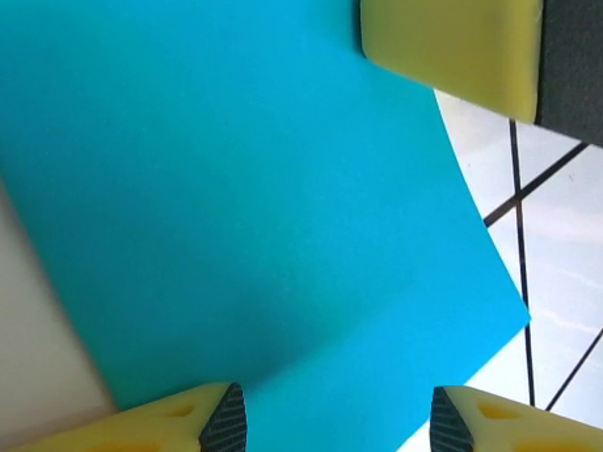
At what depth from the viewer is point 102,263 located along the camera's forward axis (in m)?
0.08

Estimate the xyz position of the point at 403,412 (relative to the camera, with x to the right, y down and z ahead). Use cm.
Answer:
(2.7, 5.0, 13.7)

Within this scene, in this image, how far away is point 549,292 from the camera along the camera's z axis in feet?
0.63

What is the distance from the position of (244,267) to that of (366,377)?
0.158 ft

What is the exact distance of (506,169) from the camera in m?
0.16

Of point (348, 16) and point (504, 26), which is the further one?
point (348, 16)

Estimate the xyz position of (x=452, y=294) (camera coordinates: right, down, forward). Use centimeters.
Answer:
(4.3, 1.9, 14.5)

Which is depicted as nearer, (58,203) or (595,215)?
(58,203)

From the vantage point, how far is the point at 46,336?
0.08 meters

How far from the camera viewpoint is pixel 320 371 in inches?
4.47

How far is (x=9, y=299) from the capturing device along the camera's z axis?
0.236 ft

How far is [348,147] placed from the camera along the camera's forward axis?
4.28 inches

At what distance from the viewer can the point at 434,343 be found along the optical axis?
0.467ft

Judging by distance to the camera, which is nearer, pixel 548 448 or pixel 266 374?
pixel 548 448

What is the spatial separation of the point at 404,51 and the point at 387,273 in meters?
0.05

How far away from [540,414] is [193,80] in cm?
7.5

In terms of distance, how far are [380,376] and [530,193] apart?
8.5 centimetres

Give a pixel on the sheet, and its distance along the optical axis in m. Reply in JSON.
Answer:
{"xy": [201, 165], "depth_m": 0.087}
